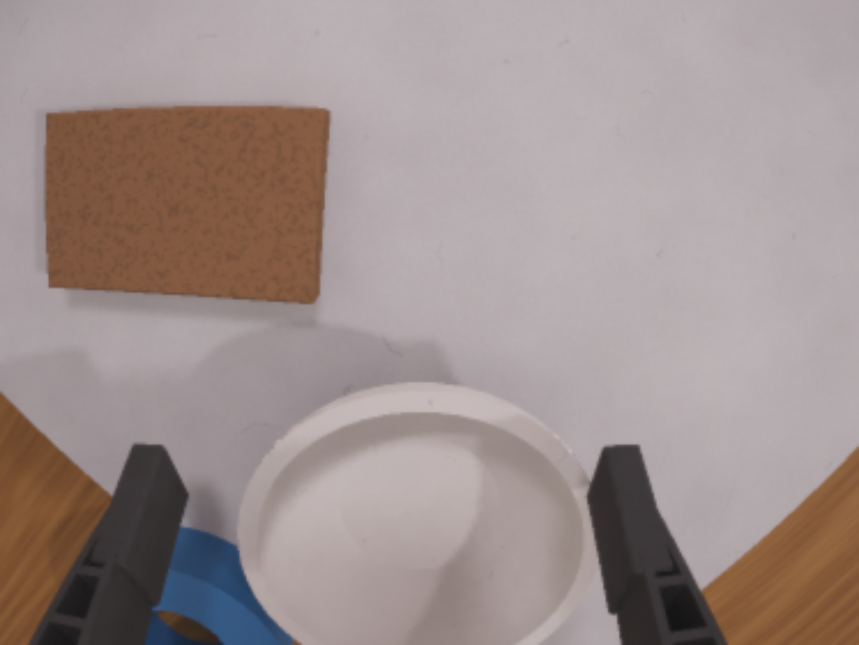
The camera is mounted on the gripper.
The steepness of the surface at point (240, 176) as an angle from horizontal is 0°.
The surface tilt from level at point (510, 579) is 43°.
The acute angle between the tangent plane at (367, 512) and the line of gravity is 90°.
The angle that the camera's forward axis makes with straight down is 16°.
